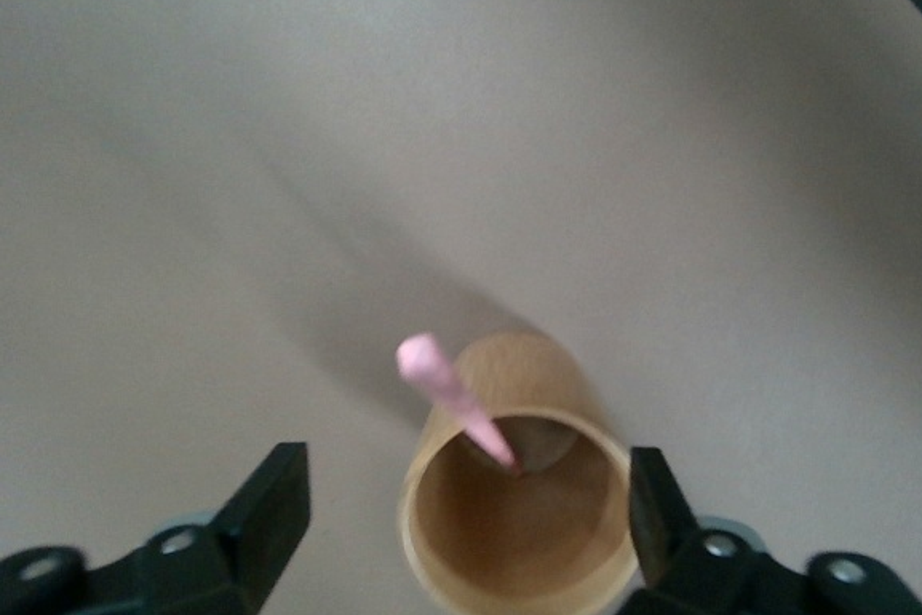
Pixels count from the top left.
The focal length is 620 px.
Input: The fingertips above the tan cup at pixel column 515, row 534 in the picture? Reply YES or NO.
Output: YES
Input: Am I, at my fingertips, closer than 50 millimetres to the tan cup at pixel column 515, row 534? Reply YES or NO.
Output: NO
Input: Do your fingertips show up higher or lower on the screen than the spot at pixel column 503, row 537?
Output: higher
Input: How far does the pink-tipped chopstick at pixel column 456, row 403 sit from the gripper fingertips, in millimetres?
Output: roughly 28 millimetres
